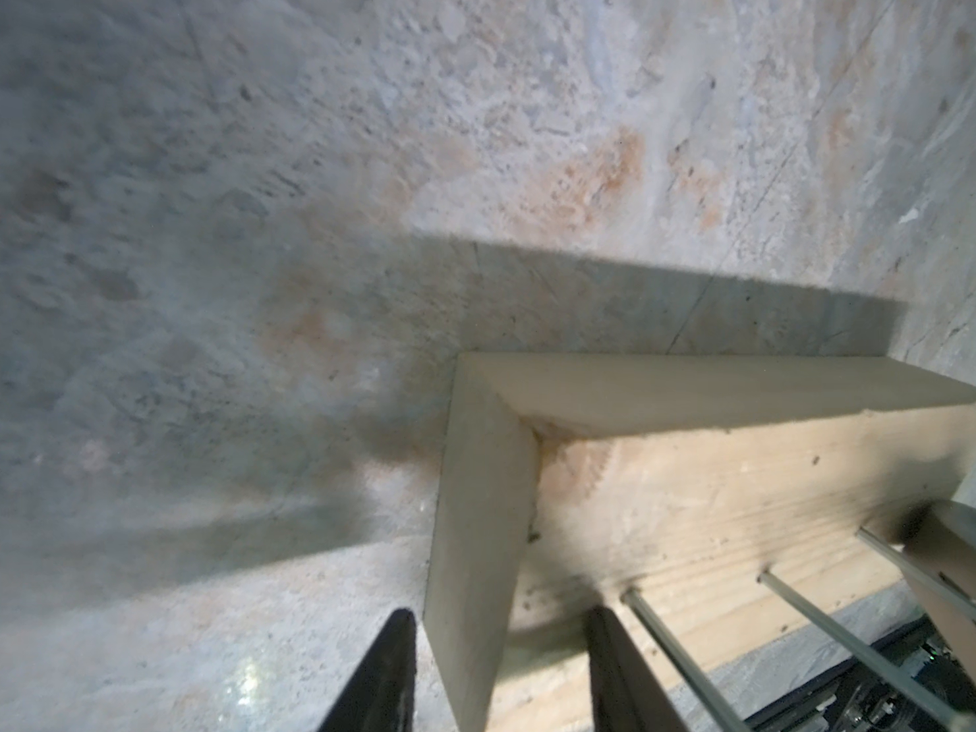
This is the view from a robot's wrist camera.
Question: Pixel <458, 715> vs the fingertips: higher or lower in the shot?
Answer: lower

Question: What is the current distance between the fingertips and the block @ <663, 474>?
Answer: 0.046 meters

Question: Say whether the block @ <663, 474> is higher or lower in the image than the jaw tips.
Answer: higher

